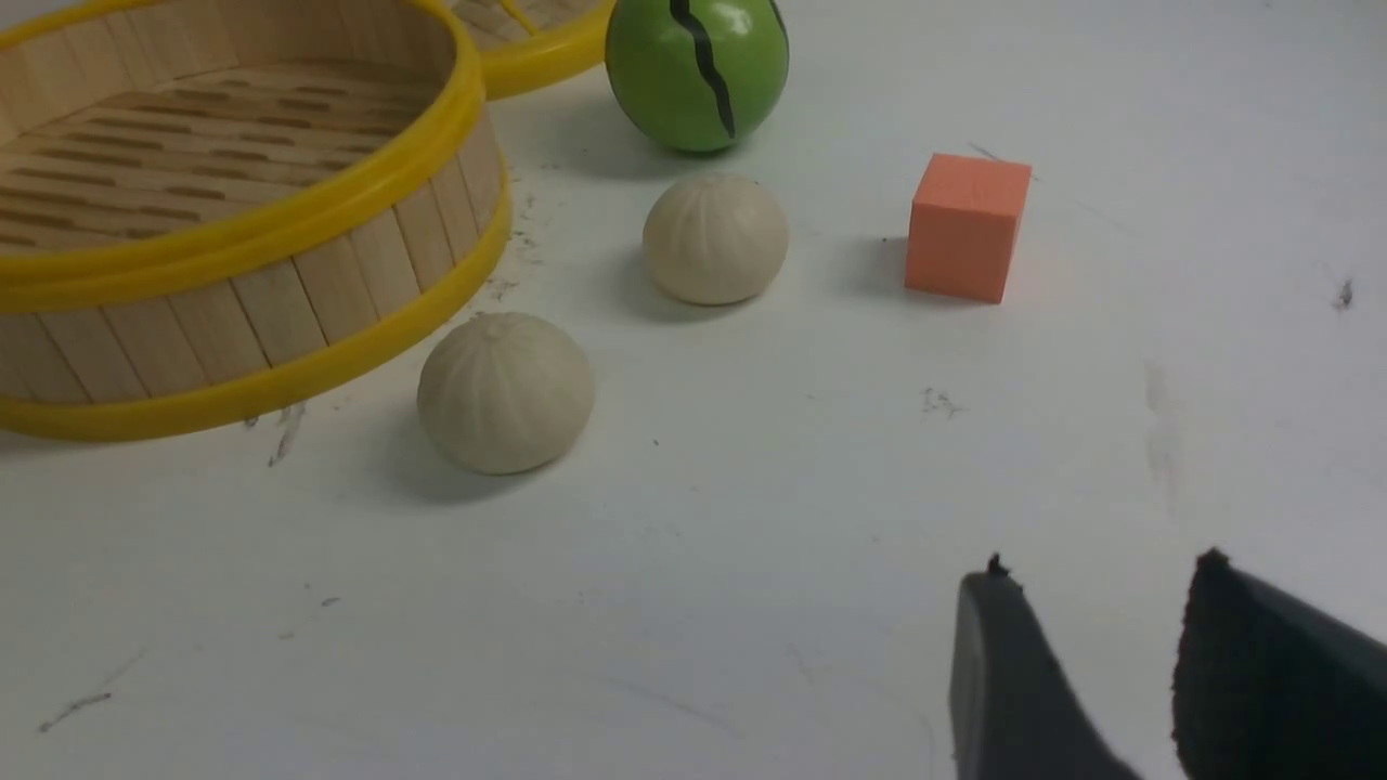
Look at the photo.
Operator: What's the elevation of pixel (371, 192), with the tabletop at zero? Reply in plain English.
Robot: Measured up from the tabletop, pixel (371, 192) is at 0.060 m.
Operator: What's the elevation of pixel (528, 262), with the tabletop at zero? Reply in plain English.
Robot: Pixel (528, 262) is 0.000 m above the tabletop.
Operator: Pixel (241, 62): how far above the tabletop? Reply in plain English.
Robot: Measured up from the tabletop, pixel (241, 62) is at 0.032 m.
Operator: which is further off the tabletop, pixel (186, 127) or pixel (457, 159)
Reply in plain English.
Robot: The one that's higher is pixel (457, 159).
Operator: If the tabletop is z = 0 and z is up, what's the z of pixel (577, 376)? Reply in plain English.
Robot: Relative to the tabletop, the height of pixel (577, 376) is 0.024 m.
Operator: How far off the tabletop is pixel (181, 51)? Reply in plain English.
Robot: Pixel (181, 51) is 0.041 m above the tabletop.
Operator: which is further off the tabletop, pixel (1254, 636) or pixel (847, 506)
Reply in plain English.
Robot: Of pixel (1254, 636) and pixel (847, 506), pixel (1254, 636) is higher.
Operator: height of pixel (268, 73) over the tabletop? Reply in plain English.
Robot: Relative to the tabletop, the height of pixel (268, 73) is 0.029 m.
